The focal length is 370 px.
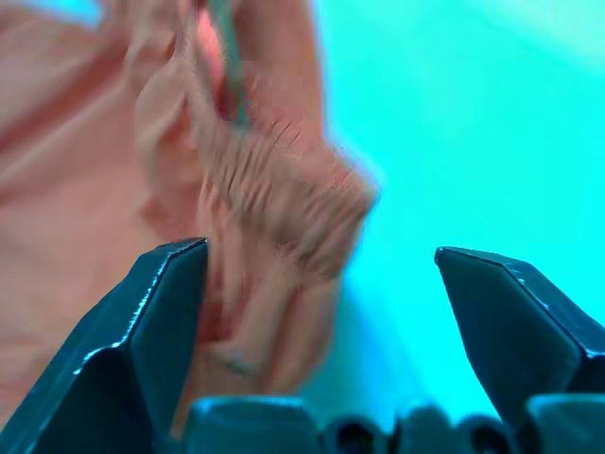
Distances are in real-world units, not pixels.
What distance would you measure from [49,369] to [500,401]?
3.27 inches

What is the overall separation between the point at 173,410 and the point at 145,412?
0.011 m

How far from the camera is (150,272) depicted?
2.87 inches

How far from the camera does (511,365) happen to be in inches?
2.89

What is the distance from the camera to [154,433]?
0.066 m

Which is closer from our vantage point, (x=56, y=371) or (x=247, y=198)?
(x=56, y=371)

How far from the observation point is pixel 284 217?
3.71 inches

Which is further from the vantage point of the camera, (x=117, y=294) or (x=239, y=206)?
(x=239, y=206)

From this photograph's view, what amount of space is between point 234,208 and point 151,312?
0.041 metres

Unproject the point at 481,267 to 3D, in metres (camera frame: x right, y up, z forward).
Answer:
(0.041, -0.010, 0.085)

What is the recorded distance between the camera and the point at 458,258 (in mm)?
95

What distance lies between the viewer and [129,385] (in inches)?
2.39

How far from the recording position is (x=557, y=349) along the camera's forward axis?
0.062 metres

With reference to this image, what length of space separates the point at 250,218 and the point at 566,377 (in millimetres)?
72

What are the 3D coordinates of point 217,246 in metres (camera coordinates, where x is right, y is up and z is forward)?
(-0.022, -0.007, 0.104)

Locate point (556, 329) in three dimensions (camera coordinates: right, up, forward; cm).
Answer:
(4.3, -1.8, 6.3)

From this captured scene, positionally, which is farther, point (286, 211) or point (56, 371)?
point (286, 211)

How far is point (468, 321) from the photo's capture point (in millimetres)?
91

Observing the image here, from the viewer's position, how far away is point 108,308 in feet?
0.212
